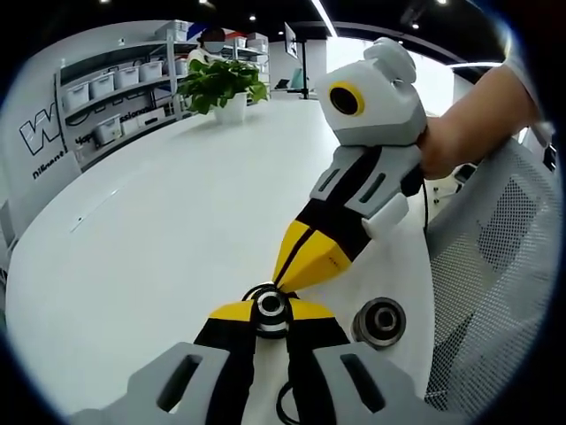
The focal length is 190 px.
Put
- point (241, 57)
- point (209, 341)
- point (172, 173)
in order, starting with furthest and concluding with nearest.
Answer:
point (241, 57) → point (172, 173) → point (209, 341)

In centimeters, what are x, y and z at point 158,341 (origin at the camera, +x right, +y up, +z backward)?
(-10.0, -10.5, -10.5)

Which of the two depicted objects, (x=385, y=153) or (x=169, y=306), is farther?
(x=169, y=306)

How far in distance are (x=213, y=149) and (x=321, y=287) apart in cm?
41.7

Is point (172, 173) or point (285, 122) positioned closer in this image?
point (172, 173)

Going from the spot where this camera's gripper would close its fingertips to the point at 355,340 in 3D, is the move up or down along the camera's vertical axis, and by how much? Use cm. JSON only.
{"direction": "down", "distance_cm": 3.6}

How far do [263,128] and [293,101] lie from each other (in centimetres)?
105.7

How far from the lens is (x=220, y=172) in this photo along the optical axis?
32.4cm

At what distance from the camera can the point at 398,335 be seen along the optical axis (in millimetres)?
94

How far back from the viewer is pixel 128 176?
359 mm

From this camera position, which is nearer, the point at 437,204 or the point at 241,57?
the point at 437,204

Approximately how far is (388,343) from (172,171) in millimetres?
439

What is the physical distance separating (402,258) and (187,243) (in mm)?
239

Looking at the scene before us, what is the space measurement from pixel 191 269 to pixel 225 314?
0.332 feet

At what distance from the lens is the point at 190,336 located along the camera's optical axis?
11.4 centimetres

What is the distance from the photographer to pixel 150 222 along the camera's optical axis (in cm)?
22.0

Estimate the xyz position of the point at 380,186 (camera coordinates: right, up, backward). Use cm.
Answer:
(6.2, 1.7, -10.1)

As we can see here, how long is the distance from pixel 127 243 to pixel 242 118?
0.677m

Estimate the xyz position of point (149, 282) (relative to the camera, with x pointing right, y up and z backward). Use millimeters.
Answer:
(-132, -68, -149)

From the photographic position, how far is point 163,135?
0.678m

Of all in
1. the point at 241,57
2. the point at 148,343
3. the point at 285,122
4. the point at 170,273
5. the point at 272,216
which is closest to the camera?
the point at 148,343

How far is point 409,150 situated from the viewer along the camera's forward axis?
9.6cm

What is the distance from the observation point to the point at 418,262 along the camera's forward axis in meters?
0.160

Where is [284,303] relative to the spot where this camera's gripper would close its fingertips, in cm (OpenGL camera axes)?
(0.0, -0.3, -0.5)

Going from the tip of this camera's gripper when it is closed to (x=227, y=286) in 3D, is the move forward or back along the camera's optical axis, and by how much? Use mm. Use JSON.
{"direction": "forward", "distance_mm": 37}

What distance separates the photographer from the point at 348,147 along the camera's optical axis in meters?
0.151

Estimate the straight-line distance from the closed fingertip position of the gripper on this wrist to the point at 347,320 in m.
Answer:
0.057
